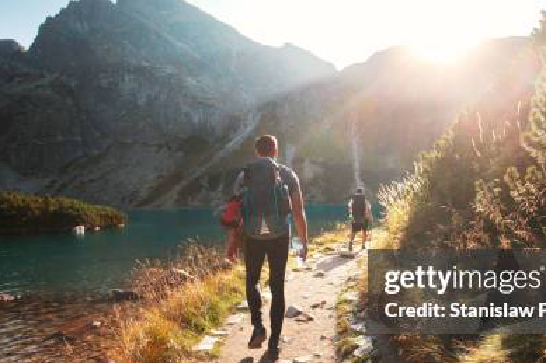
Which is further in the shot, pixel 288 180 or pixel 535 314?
pixel 288 180

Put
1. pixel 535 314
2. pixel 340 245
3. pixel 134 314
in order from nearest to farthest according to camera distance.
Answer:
pixel 535 314, pixel 134 314, pixel 340 245

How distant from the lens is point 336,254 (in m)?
18.8

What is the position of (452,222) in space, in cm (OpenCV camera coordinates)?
(347, 79, 814)

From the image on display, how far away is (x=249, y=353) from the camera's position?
7.42 meters

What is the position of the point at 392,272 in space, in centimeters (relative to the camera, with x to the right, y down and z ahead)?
(229, 175, 810)

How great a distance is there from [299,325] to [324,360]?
6.84ft

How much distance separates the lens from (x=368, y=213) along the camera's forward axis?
769 inches

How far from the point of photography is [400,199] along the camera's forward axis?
1220 centimetres

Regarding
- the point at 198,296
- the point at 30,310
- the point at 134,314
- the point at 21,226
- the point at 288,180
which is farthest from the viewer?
the point at 21,226

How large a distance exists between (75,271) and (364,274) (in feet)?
76.0

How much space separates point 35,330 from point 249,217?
468 inches

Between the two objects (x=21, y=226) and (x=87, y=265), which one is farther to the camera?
(x=21, y=226)

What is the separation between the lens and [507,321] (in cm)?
486

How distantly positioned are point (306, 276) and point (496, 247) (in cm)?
907

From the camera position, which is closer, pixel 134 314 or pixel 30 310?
pixel 134 314

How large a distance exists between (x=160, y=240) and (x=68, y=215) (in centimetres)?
3158

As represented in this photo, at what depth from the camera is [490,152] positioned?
28.7ft

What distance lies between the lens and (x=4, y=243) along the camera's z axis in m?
51.0

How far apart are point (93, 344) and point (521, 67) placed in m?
13.1

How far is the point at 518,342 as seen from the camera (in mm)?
4108

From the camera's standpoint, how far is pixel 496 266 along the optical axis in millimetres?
5725

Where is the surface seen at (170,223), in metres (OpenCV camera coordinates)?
(-17.11, 7.19, 73.08)
